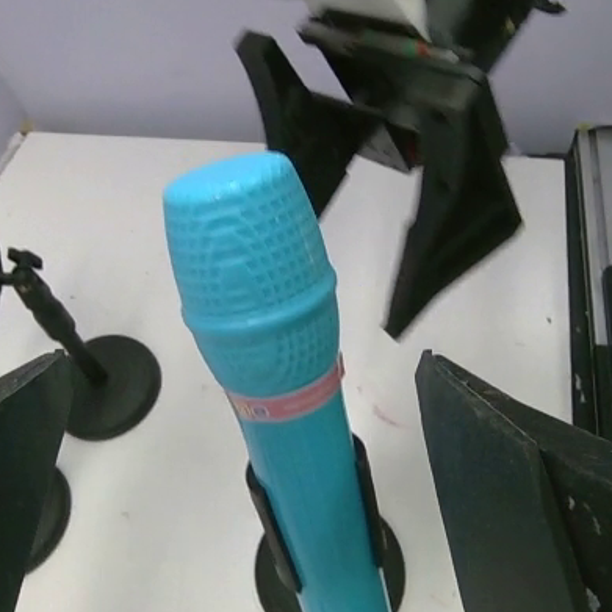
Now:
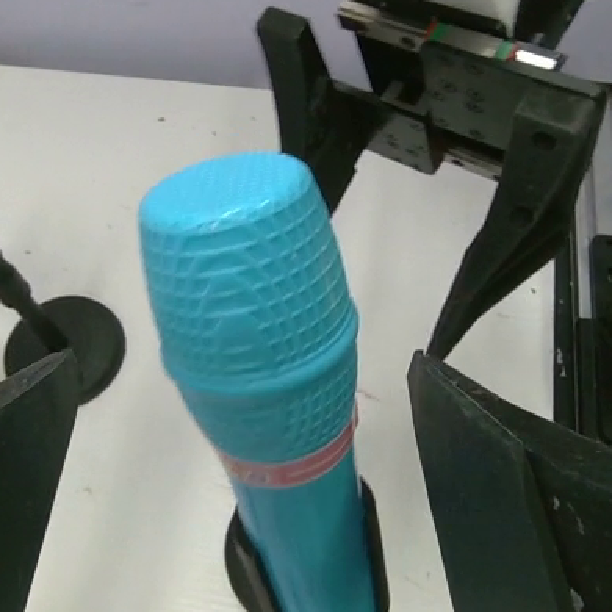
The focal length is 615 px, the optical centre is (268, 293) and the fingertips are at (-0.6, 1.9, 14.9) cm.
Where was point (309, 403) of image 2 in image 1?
[295, 340]
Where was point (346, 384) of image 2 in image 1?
[327, 329]
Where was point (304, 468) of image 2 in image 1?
[296, 402]
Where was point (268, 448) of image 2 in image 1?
[265, 379]
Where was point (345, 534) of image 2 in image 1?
[339, 478]
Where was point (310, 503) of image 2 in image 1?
[304, 437]
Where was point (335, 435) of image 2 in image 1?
[321, 375]
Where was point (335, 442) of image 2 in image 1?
[322, 381]
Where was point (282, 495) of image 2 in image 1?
[280, 429]
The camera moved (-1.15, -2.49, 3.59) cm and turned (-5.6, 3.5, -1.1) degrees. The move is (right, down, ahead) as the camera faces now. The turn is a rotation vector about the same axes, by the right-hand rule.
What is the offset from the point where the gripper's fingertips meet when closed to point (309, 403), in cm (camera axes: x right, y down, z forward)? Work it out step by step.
Match in image 1: (295, 340)
Lens distortion: small
With the camera's turn undone = (295, 340) rotated by (5.6, -3.5, 1.1) degrees = (257, 280)
Shift in y = 280 - 403 = -123 px
Pixels from centre = 280 - 293 = -13 px
Depth = (focal length * move down - pixels from centre * move ahead) / shift = (615 * (-2.49) - (-13) * 3.59) / (-123) = (-1531.35 - (-46.67)) / (-123) = -1484.68 / (-123) = 12.1 cm
Right of the camera = (x - centre x) * depth / focal length = (309 - 268) * 12.1 / 615 = 0.8 cm
Down from the camera = (y - centre y) * depth / focal length = (403 - 293) * 12.1 / 615 = 2.2 cm
Offset = (right, down, depth) - fingertips = (0.8, 2.2, 12.1) - (-0.6, 1.9, 14.9) = (1.4, 0.3, -2.8) cm
Between the fingers? no
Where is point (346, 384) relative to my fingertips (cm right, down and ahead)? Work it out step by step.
Match in image 1: (327, 329)
Lens distortion: small
With the camera's turn undone = (327, 329) rotated by (5.6, -3.5, 1.1) degrees = (289, 270)
Shift in y = 270 - 384 = -114 px
Pixels from centre = 270 - 293 = -23 px
Depth = (focal length * move down - pixels from centre * move ahead) / shift = (615 * (-2.49) - (-23) * 3.59) / (-114) = (-1531.35 - (-82.57)) / (-114) = -1448.78 / (-114) = 12.7 cm
Right of the camera = (x - centre x) * depth / focal length = (346 - 268) * 12.7 / 615 = 1.6 cm
Down from the camera = (y - centre y) * depth / focal length = (384 - 293) * 12.7 / 615 = 1.9 cm
Offset = (right, down, depth) - fingertips = (1.6, 1.9, 12.7) - (-0.6, 1.9, 14.9) = (2.2, 0.0, -2.2) cm
Between the fingers? maybe
